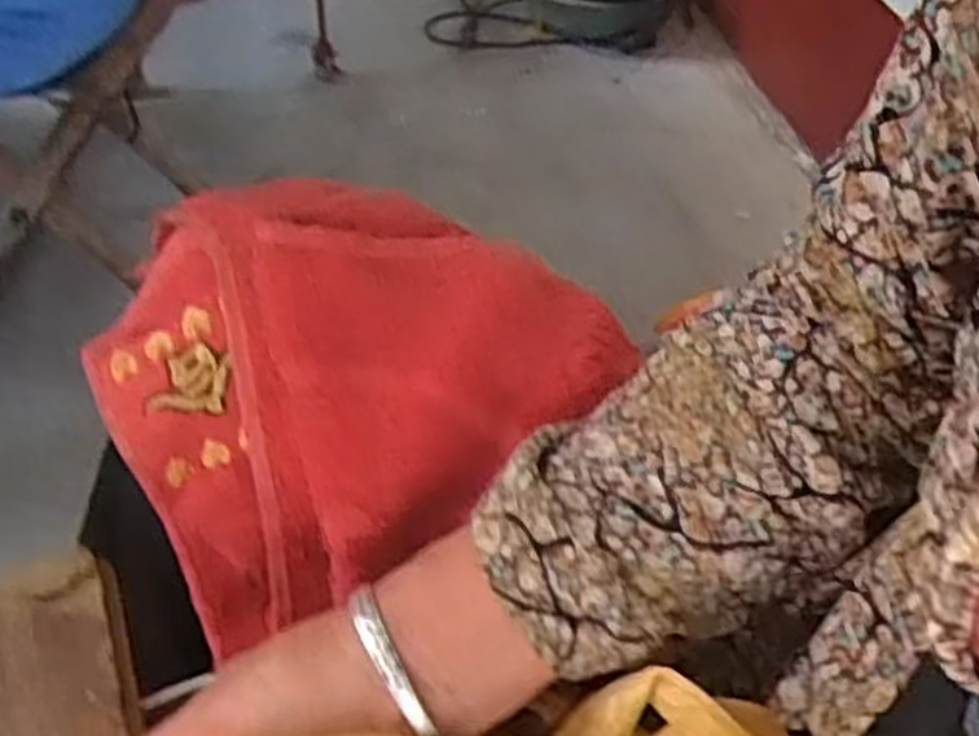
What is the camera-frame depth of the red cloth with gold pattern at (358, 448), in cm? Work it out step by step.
Edges: (181, 575), (611, 310)
Physical size across the view ≈ 21.0 cm
Apparent size = √((611 − 181)² + (575 − 310)²) = 505 px
Focal length ≈ 1030 px
Depth = focal length × physical size / apparent size = 1030 × 21.0 / 505 = 42.8 cm
